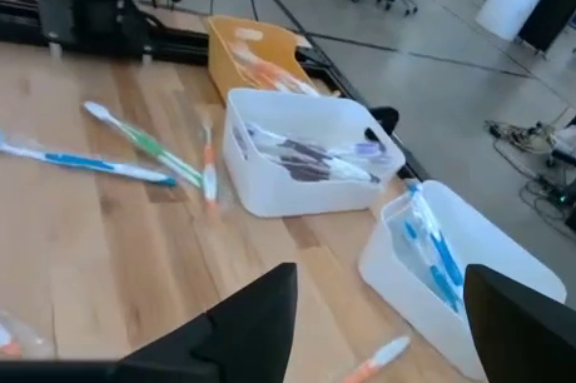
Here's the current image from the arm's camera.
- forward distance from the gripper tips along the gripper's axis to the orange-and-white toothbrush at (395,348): 8.8 inches
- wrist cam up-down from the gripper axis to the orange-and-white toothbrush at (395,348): 8.1 inches down
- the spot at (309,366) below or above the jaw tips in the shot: below
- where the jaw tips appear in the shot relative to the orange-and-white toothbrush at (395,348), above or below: above
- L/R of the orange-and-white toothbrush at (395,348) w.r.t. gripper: right
